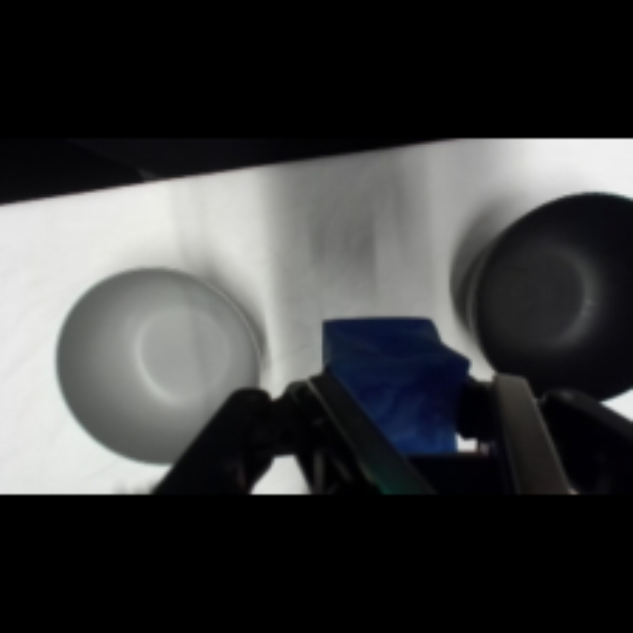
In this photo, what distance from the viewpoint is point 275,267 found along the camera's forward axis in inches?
13.30

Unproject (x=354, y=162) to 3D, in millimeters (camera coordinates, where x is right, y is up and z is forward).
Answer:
(35, 151, 324)

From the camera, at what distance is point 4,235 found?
1.100 ft

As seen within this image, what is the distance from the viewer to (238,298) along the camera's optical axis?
34.2 centimetres

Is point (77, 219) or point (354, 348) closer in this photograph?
point (354, 348)

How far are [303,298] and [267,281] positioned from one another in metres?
0.040

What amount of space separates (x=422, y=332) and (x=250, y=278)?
22.6 centimetres

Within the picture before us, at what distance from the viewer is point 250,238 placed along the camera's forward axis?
1.096 ft

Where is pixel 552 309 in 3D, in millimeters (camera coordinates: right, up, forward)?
(233, 11, 339)

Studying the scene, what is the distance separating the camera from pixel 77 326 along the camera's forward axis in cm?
29.4

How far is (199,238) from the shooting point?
0.335m

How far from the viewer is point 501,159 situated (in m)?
0.323

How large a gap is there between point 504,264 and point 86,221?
16.13 inches

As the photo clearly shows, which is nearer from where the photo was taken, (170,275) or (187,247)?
(170,275)

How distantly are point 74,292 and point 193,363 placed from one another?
137mm

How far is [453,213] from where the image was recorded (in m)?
0.330

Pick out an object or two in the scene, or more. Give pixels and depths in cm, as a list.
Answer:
- black bowl [558,298]: 33.8 cm
- white table [354,227]: 33.2 cm
- blue cube [397,385]: 12.2 cm

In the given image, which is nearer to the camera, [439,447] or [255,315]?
[439,447]
